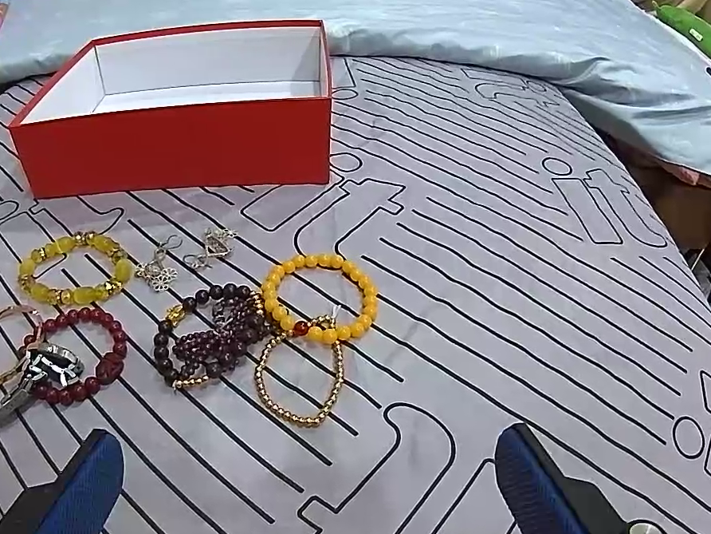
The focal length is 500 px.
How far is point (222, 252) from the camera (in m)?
0.292
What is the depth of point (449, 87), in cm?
45.4
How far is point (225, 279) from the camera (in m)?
0.281
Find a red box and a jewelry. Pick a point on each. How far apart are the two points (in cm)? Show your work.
Red box: pixel (212, 104), depth ≈ 28.6 cm
Jewelry: pixel (278, 314), depth ≈ 25.2 cm
Offset across the image ≈ 13.6 cm
Depth offset = 28.6 - 25.2 = 3.4 cm
Straight-line distance = √(offset across the image² + depth offset²) = √(13.6² + 3.4²) = 14.0 cm
